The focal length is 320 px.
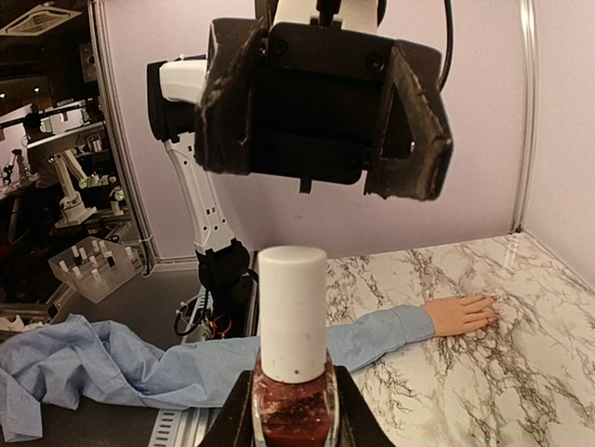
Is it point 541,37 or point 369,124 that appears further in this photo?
point 541,37

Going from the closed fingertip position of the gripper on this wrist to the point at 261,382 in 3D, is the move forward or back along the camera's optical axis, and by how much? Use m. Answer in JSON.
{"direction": "back", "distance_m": 0.023}

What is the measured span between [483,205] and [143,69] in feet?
2.991

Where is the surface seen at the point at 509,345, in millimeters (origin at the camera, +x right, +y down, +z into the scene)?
(361, 201, 412)

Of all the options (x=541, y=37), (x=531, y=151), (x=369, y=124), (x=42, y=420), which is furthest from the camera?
(x=531, y=151)

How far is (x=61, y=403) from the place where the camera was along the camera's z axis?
0.367 meters

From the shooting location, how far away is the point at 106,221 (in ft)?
3.688

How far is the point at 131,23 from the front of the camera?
57.1 cm

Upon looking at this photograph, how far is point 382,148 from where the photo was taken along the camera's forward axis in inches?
4.96

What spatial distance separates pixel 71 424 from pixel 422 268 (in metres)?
0.731

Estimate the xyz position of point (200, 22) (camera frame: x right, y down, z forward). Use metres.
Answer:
(-0.190, -0.426, 0.582)

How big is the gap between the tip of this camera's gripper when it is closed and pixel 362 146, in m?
0.100

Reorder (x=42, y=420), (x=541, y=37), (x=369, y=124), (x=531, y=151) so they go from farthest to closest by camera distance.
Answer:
(x=531, y=151) → (x=541, y=37) → (x=42, y=420) → (x=369, y=124)

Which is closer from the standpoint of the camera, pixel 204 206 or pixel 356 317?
pixel 204 206

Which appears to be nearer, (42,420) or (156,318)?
(42,420)

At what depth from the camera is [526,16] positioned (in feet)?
1.780

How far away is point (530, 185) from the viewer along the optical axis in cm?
70.3

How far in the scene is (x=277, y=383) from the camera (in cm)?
6.9

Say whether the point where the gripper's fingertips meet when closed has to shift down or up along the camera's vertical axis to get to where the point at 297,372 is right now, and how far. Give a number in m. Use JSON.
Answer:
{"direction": "up", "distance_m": 0.018}

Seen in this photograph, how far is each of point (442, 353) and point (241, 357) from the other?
30.7 centimetres

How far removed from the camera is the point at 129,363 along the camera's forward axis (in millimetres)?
412

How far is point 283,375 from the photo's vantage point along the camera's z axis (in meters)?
0.068

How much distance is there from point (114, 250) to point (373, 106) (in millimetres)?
807

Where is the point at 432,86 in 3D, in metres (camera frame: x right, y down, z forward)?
(0.041, -0.039, 0.081)

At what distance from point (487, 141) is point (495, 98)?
0.113 m

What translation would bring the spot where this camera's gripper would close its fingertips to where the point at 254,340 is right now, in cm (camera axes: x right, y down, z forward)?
(-5.2, 12.1, 35.2)

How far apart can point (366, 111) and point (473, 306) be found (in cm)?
49.1
